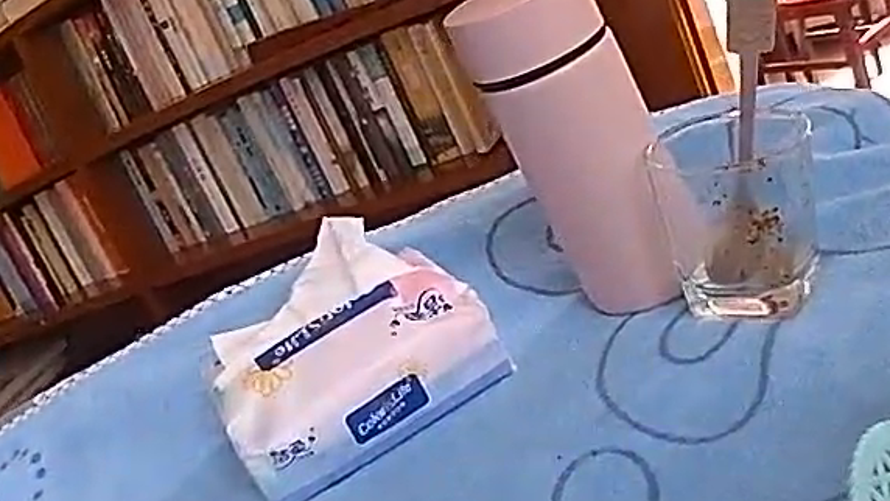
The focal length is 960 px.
Suppose the robot picks up the tissue pack, then the pink flask. Which way does its hand move between the picks, left or right?
Options: left | right
right
Suppose the tissue pack is to be moved into the pink flask's column of the photo. Is the needed shift toward the right?
Options: no | yes
yes
